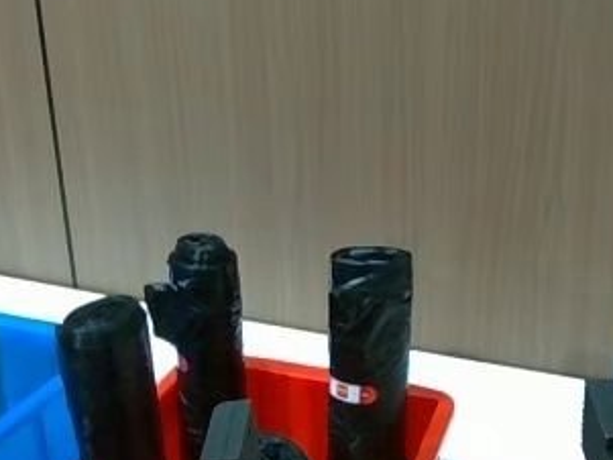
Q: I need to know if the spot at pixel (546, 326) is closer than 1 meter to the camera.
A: Yes.
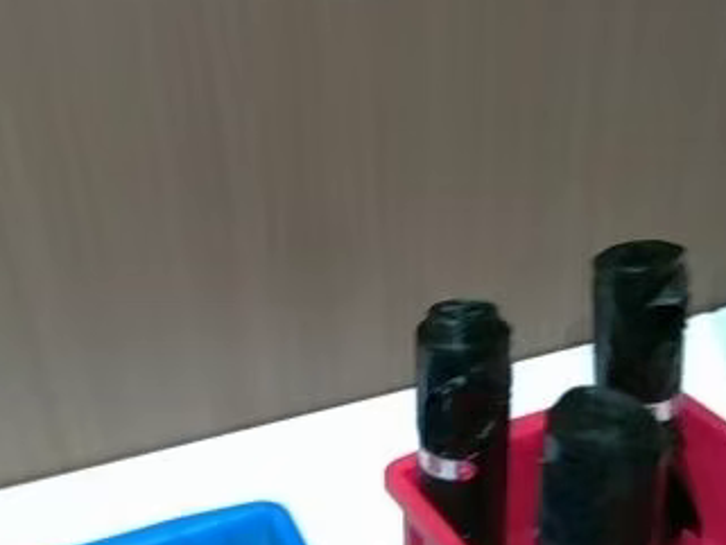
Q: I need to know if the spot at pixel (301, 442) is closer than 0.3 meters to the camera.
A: No.
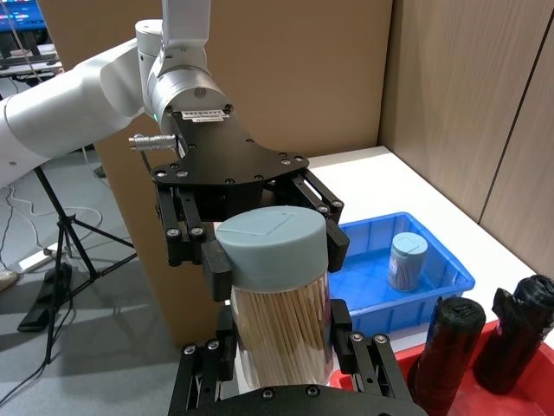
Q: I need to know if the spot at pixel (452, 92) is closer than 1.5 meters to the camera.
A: Yes.
